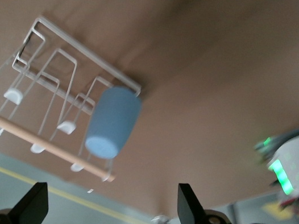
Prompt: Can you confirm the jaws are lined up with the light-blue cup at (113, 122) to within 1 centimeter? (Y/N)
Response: N

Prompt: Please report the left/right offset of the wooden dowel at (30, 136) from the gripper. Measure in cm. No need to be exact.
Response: left by 13 centimeters

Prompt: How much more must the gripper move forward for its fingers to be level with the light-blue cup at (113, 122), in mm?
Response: roughly 176 millimeters

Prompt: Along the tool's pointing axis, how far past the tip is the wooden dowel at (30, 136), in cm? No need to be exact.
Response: roughly 14 centimeters

